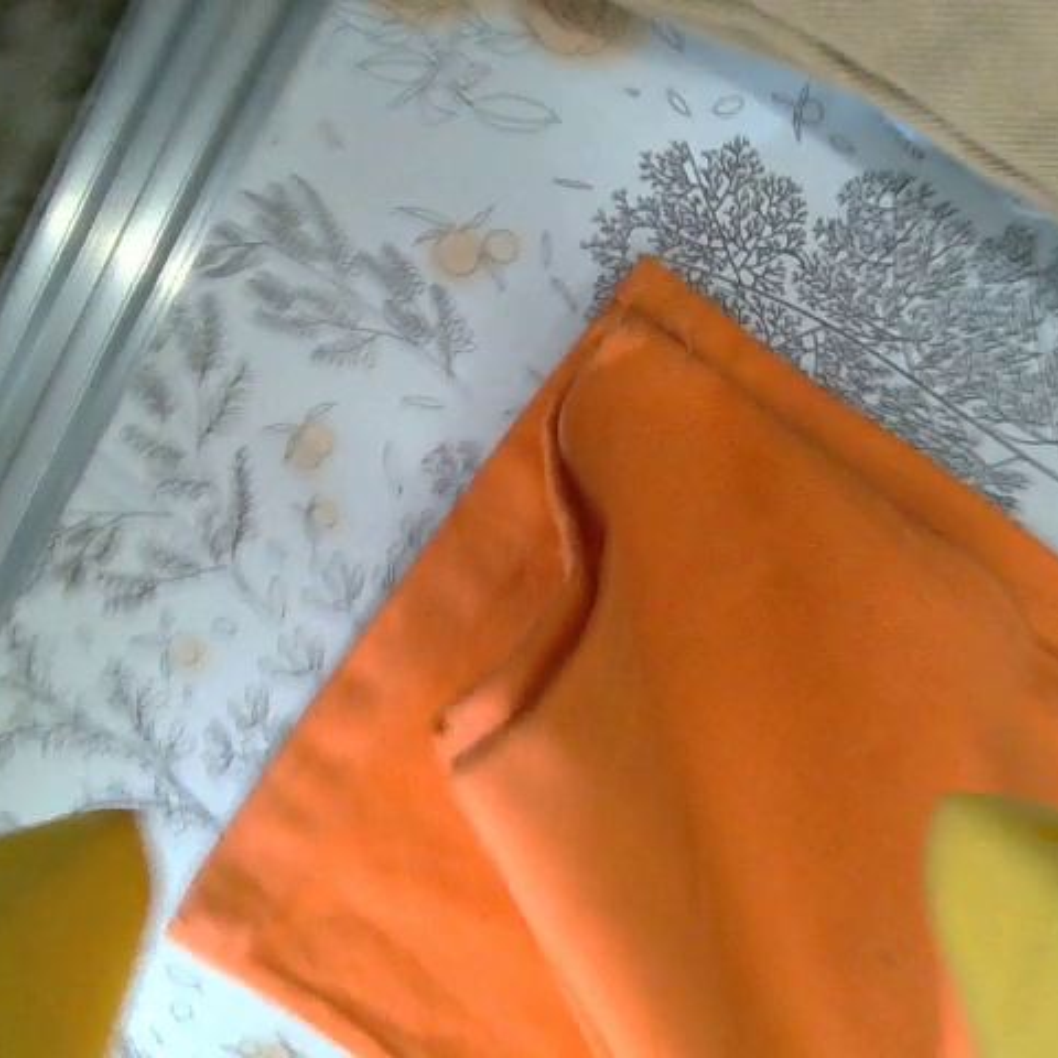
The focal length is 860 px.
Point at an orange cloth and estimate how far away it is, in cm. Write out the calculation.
Position in the image: (746, 552)
Edge pixels: (402, 589), (937, 977)
Size in the image = sqrt((937 - 402)**2 + (977 - 589)**2) = 661 px
Real size ~ 17.6 cm
Distance = focal length * real size / size in the image = 860 * 17.6 / 661 = 22.9 cm
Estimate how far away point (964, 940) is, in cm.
8.8
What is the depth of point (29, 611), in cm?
23.5
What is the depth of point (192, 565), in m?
0.231
